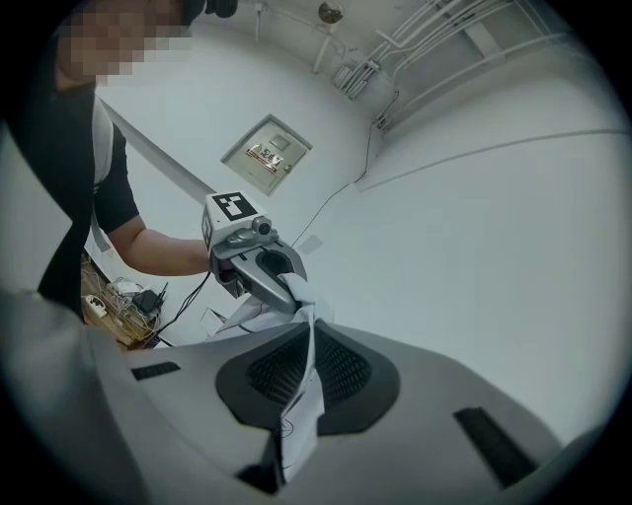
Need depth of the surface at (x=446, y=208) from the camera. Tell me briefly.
Depth: 36 cm.
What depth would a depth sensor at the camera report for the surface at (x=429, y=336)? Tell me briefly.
It's 23 cm away.
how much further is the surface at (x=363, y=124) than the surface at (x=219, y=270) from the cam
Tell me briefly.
I'd say 101 cm.
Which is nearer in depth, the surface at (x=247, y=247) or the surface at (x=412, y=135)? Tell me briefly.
The surface at (x=247, y=247) is nearer the lens.
